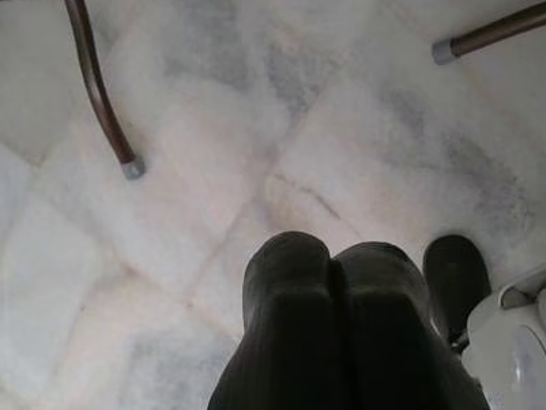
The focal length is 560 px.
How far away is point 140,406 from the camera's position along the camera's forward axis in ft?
2.292

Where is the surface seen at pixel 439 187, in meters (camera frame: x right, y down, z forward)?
(0.186, -0.020, 0.623)

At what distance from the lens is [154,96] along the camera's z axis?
2.323 feet

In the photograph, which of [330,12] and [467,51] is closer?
[467,51]

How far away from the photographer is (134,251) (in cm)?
70.8

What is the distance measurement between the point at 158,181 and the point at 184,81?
0.128 metres

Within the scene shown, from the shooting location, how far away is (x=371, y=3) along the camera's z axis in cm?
64.8

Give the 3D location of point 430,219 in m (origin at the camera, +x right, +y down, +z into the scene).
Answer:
(0.178, 0.017, 0.623)

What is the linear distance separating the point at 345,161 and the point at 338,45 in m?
0.135

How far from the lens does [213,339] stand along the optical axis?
0.678 metres

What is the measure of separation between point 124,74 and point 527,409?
1.983ft

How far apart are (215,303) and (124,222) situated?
0.157 meters

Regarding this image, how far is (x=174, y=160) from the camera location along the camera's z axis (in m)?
0.698

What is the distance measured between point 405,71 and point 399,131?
0.068 metres

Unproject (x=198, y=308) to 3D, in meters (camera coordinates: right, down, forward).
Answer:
(-0.093, 0.128, 0.684)

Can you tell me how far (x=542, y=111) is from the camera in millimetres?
602

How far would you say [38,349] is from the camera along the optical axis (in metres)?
0.739

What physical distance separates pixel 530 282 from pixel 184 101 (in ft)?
1.621

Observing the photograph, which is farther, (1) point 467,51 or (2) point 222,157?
(2) point 222,157

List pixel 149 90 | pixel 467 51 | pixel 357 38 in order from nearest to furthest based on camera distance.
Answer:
pixel 467 51 → pixel 357 38 → pixel 149 90

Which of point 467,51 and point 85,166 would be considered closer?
point 467,51

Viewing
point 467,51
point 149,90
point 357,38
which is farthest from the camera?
point 149,90

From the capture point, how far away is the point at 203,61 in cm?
69.4
